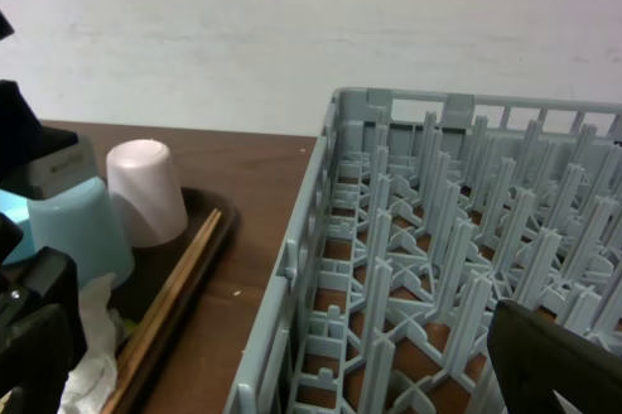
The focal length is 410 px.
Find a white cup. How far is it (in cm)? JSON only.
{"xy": [143, 179], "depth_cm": 35.7}
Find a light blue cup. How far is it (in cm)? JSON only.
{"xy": [76, 226], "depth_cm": 30.1}
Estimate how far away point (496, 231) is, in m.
0.40
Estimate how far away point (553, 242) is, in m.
0.26
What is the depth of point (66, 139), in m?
0.21
